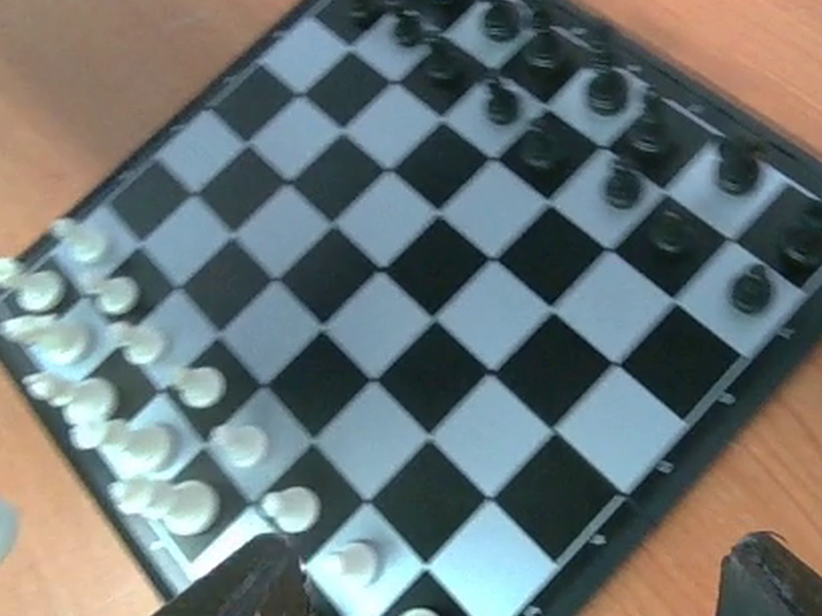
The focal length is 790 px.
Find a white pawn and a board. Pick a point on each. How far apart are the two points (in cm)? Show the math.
White pawn: at (291, 507), depth ≈ 27.8 cm
Board: at (497, 358), depth ≈ 29.1 cm
Offset in the image plane ≈ 8.9 cm
Depth offset = 29.1 - 27.8 = 1.3 cm
Distance = √(offset in the image plane² + depth offset²) = √(8.9² + 1.3²) = 9.0 cm
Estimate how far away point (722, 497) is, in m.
0.274
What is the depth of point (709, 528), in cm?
27.1
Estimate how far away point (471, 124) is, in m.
0.331
